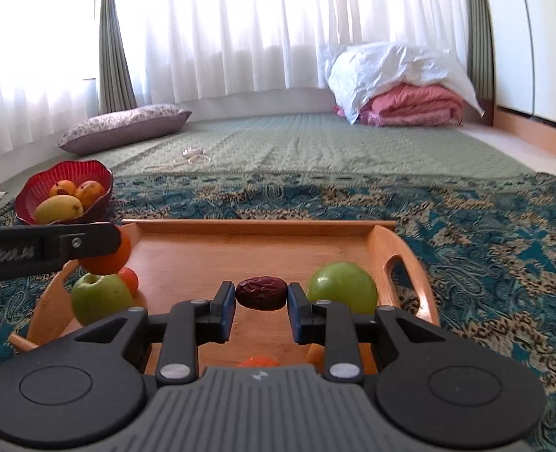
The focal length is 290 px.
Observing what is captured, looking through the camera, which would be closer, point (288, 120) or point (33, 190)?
point (33, 190)

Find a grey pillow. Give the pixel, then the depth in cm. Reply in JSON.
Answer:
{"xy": [125, 125], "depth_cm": 115.5}

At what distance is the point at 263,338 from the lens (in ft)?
0.735

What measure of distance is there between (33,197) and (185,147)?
0.616 m

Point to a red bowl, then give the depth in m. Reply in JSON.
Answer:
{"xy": [90, 172], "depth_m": 0.522}

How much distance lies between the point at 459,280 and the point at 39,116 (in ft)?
5.381

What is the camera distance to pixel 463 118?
1.232 metres

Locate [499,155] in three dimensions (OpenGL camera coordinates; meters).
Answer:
(0.725, 0.220, -0.722)

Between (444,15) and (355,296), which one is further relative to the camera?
(444,15)

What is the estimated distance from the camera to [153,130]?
1228 millimetres

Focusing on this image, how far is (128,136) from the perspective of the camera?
1190 millimetres

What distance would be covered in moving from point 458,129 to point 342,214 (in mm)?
1101

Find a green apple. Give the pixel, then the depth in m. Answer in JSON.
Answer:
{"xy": [99, 299], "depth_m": 0.196}

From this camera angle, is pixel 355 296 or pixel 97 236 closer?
pixel 97 236

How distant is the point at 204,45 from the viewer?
140.4 centimetres

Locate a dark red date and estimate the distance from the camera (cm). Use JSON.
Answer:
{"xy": [262, 293], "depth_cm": 12.9}

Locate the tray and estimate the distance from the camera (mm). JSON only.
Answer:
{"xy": [257, 242], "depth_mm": 353}

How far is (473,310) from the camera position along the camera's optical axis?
22.7 centimetres

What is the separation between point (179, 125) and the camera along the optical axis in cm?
128.7

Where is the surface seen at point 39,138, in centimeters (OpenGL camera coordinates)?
(-117.2, 42.6, -102.6)

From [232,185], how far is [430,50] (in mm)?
1276

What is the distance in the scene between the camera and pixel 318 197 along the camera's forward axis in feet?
1.572

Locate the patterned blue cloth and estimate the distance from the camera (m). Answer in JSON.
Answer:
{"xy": [498, 250], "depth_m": 0.304}
